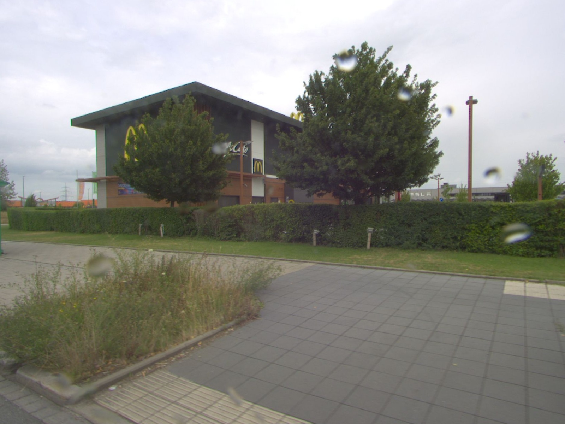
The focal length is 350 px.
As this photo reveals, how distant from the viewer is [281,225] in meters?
13.0

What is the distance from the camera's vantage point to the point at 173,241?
14320 millimetres

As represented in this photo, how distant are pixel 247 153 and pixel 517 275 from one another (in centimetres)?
2505

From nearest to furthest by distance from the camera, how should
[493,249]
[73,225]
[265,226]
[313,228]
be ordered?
1. [493,249]
2. [313,228]
3. [265,226]
4. [73,225]

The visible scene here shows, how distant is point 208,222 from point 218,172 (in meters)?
3.00

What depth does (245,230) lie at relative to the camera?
14374mm

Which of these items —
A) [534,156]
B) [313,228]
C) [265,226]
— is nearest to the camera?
[313,228]

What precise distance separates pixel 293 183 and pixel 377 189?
2645mm

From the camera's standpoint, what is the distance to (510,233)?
28.9ft

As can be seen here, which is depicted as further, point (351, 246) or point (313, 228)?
point (313, 228)

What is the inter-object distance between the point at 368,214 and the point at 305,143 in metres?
2.89

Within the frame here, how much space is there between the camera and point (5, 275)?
8.12m

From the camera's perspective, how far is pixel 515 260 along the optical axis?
7.87m

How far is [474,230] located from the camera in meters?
9.32

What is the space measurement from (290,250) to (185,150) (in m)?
9.03

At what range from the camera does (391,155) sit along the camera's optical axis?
10.3 meters

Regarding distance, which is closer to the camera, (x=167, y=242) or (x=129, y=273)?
(x=129, y=273)

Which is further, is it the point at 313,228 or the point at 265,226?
the point at 265,226

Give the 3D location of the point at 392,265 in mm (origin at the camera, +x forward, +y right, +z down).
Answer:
(7569, 2454, 1149)

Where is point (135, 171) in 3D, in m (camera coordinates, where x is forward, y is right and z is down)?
(16.42, -6.70, -1.79)

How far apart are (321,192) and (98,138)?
2832 cm

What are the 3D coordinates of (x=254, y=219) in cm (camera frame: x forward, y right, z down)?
(1440, -114, 32)

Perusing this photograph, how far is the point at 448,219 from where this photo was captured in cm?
974
